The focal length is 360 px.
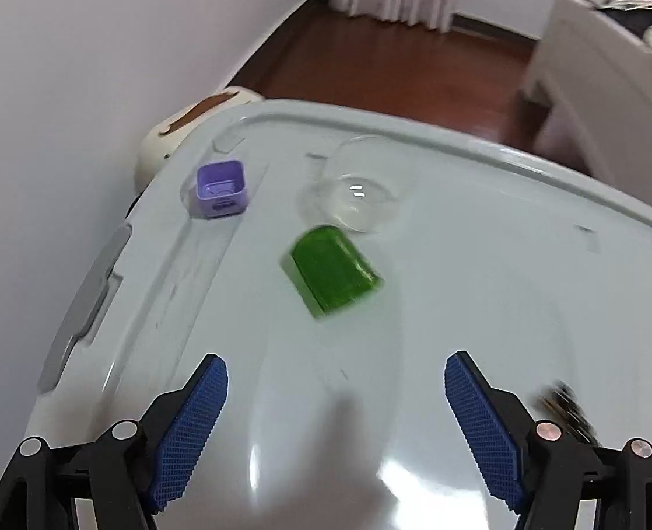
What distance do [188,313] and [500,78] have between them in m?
1.515

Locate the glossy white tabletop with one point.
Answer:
[540,299]

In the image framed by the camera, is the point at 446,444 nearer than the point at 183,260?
Yes

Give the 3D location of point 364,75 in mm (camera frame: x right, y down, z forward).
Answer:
(126, -652, 1108)

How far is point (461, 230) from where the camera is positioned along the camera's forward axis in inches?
9.15

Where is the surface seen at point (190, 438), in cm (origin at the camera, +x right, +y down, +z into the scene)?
(-3.5, 4.4, 8.0)

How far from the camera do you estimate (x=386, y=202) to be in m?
0.241

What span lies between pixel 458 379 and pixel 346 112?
0.249m

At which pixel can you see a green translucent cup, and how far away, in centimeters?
[334, 271], 18.8 centimeters

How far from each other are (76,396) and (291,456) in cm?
11.9

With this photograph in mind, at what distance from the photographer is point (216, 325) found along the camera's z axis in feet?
0.607

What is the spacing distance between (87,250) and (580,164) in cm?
123.9

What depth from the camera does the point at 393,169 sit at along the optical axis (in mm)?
260

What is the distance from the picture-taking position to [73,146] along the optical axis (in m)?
0.372

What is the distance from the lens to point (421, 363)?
181mm

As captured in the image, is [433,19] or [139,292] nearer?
[139,292]

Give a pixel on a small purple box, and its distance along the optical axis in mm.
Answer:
(220, 189), 214 mm

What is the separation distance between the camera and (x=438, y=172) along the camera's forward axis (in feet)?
0.861

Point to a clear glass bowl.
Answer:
(356, 188)

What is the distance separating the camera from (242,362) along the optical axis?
17.5 centimetres
